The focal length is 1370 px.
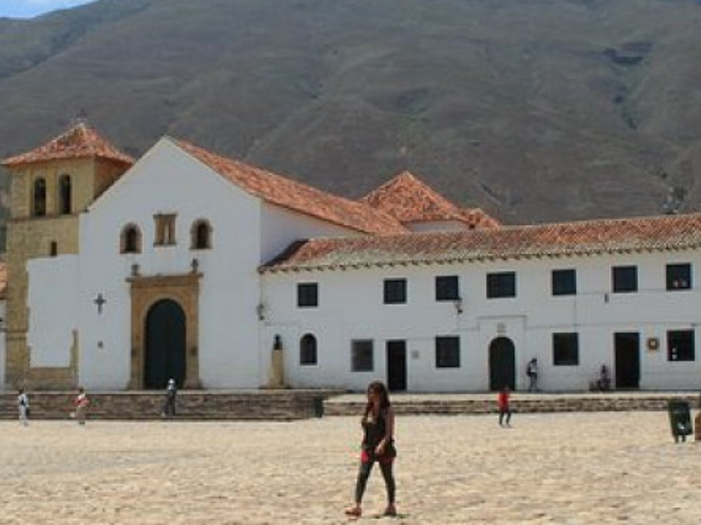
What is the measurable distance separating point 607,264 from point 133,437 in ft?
54.5

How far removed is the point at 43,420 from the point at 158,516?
2717 centimetres

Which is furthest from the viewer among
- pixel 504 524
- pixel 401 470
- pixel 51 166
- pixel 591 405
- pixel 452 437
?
pixel 51 166

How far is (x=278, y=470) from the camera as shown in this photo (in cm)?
1754

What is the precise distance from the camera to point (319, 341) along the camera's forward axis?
1683 inches

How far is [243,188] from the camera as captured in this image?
44.6m

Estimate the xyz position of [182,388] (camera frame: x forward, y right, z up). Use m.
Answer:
(44.24, -5.44, -4.09)

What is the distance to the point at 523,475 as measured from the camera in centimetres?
1584

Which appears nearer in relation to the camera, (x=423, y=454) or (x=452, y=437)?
(x=423, y=454)

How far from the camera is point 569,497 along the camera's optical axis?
13171 millimetres

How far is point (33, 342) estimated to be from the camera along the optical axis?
4670 centimetres

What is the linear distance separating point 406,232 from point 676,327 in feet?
47.7

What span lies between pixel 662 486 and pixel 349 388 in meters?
27.9

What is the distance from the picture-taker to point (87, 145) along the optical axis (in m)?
48.0

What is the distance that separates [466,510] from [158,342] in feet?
110

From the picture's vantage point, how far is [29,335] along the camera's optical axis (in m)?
46.8

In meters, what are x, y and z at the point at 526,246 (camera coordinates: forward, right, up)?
(40.53, 5.07, 0.46)

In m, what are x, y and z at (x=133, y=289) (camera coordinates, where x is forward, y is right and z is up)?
(45.46, -7.24, -0.90)

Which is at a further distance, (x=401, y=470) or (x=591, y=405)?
(x=591, y=405)

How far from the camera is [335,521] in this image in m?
11.8

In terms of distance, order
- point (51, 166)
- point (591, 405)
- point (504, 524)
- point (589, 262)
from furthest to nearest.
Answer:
point (51, 166), point (589, 262), point (591, 405), point (504, 524)

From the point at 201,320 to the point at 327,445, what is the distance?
21.6 metres

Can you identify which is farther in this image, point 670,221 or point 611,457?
point 670,221
